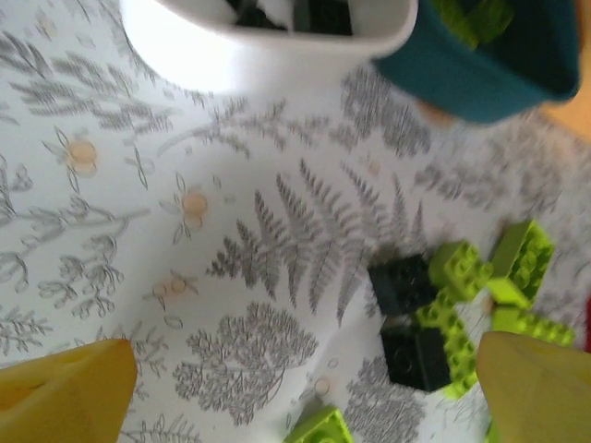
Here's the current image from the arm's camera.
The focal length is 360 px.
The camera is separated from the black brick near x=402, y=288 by 21.1 cm.
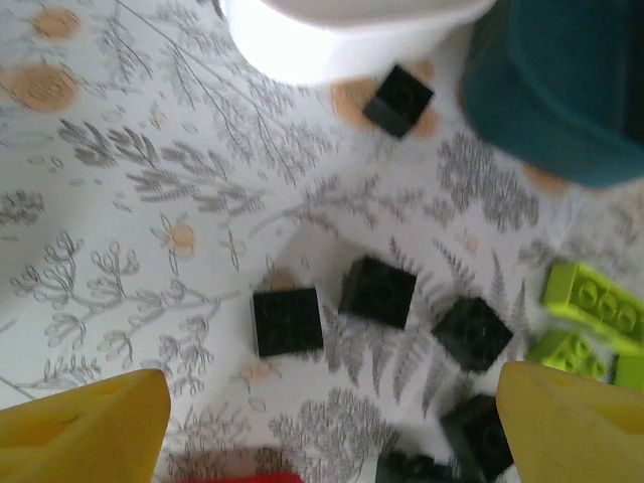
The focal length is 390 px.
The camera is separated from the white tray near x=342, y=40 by 19.1 cm.
